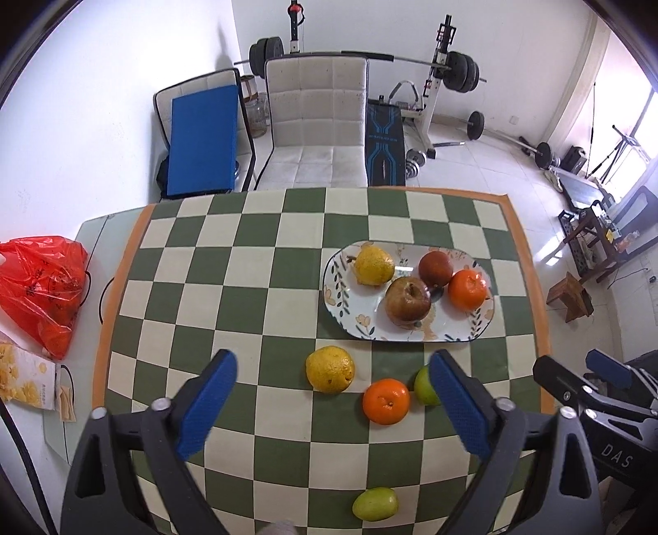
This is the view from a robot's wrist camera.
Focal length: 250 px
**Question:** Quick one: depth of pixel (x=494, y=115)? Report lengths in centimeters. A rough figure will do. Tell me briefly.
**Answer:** Seen from the camera, pixel (x=494, y=115) lies at a depth of 161 centimeters.

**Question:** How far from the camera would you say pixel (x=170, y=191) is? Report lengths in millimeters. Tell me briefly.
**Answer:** Pixel (x=170, y=191) appears at a camera distance of 796 millimeters.

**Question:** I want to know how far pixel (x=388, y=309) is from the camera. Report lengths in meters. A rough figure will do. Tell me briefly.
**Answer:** The z-distance from the camera to pixel (x=388, y=309) is 0.32 meters.

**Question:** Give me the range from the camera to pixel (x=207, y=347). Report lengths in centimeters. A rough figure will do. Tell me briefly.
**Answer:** Pixel (x=207, y=347) is at a depth of 34 centimeters.

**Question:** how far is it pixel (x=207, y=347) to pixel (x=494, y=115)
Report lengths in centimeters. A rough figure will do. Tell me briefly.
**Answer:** Between pixel (x=207, y=347) and pixel (x=494, y=115), the distance is 268 centimeters.

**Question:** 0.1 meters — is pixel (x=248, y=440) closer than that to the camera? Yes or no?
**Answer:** No

